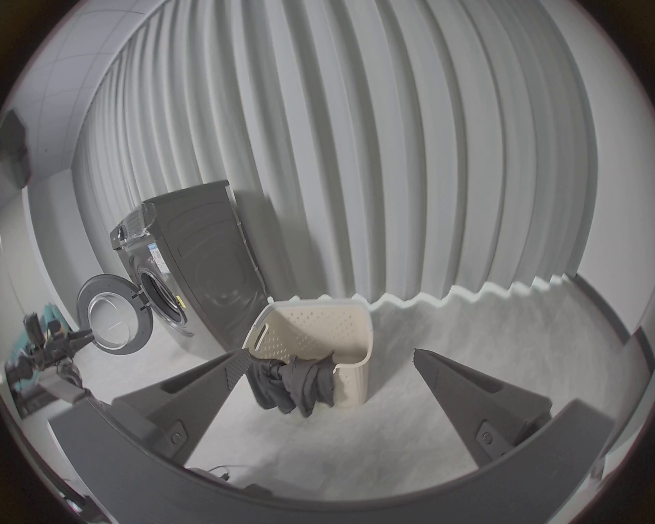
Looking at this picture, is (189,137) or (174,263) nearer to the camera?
(174,263)

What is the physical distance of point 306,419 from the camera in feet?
1.75

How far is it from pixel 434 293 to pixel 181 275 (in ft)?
3.93

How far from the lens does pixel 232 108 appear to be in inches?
26.00

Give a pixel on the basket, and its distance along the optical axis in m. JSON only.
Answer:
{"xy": [322, 328], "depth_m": 0.679}

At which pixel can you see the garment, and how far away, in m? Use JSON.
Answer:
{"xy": [293, 385], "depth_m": 0.398}

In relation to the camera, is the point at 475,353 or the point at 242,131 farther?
the point at 242,131

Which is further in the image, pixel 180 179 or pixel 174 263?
pixel 180 179

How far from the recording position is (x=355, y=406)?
55.0 centimetres

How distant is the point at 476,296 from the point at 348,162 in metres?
1.04

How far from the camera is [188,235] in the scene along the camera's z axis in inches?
20.62

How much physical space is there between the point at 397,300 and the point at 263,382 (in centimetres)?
84.0

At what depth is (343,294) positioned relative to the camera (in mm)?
1047

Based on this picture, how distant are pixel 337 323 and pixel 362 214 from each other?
489 millimetres

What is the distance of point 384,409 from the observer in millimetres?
517

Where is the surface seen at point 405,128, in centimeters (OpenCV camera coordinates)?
(30.9, -53.5, 57.6)

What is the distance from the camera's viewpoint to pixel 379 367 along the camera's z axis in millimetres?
680

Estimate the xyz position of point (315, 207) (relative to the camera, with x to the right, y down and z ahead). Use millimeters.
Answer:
(-66, -266, 857)

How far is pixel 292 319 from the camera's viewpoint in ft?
2.22
